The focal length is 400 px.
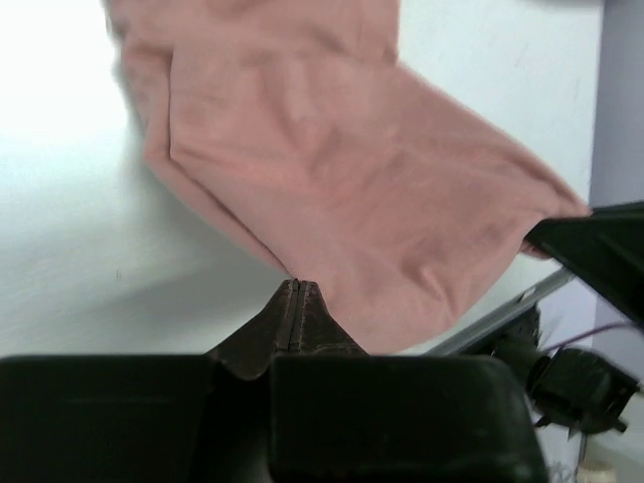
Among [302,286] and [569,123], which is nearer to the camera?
[302,286]

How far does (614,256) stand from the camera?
0.218m

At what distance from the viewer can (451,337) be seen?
48.6 cm

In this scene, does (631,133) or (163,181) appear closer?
(163,181)

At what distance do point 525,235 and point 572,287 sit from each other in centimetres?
49.2

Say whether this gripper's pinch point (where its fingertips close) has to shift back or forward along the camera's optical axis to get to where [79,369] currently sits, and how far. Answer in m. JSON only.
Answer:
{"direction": "back", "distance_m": 0.115}

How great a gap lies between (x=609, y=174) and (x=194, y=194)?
63.2 centimetres

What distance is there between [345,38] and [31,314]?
0.951 ft

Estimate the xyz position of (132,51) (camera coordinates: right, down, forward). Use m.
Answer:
(-0.110, -0.117, 0.237)

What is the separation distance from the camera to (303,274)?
0.705ft

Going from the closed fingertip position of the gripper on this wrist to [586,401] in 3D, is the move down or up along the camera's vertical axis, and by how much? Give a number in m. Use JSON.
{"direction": "down", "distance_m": 0.147}

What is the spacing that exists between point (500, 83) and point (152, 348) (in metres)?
0.444

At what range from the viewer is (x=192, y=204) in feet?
0.810

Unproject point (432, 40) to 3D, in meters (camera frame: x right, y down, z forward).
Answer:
(0.112, -0.194, 0.372)

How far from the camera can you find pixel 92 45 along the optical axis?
9.01 inches

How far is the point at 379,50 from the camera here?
32.6cm

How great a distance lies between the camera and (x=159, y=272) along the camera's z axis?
276 millimetres

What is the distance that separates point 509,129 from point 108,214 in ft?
1.436

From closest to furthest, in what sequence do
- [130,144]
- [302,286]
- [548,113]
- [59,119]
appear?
[302,286]
[59,119]
[130,144]
[548,113]

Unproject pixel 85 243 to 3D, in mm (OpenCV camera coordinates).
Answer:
(-145, -1, 248)

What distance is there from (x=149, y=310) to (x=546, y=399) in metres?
0.426

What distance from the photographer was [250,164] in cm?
26.3

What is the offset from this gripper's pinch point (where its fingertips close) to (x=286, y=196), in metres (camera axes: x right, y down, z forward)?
(-0.013, -0.049, 0.115)

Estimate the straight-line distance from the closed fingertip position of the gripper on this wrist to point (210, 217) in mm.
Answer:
116

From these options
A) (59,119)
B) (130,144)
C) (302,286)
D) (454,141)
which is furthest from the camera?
(454,141)

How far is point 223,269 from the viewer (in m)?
0.302
